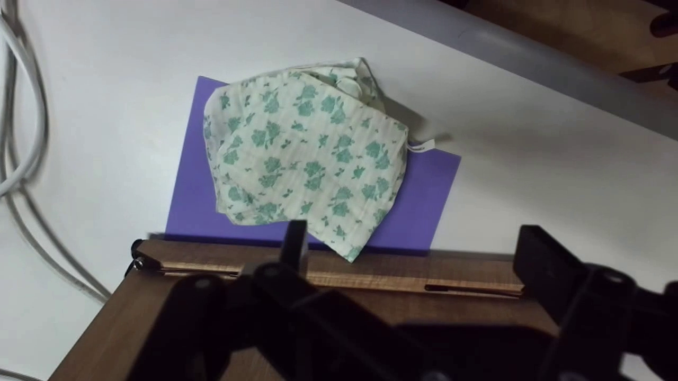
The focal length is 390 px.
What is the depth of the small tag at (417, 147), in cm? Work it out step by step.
Actual span ≈ 2.4 cm
Edges: (408, 149), (434, 144)
Span in pixels = sqrt((434 - 408)^2 + (149 - 144)^2) = 26 px
Distance = focal length * actual span / span in pixels = 390 * 2.4 / 26 = 36.0 cm
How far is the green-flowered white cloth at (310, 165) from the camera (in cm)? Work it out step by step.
Actual span ≈ 17.7 cm
Edges: (214, 180), (406, 152)
Span in pixels = sqrt((406 - 214)^2 + (180 - 152)^2) = 194 px
Distance = focal length * actual span / span in pixels = 390 * 17.7 / 194 = 35.6 cm
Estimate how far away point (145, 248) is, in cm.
36.8
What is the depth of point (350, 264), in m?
0.359
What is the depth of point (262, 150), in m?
0.336
